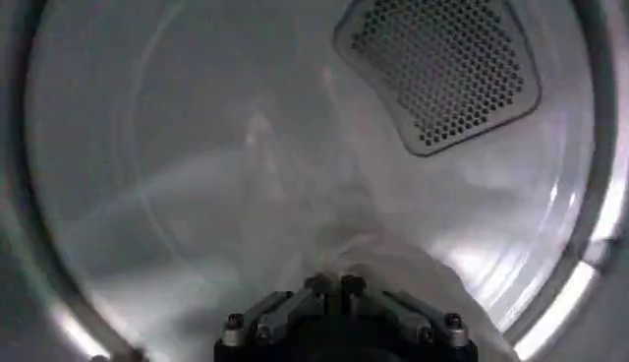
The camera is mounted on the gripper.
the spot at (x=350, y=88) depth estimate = 0.19 metres
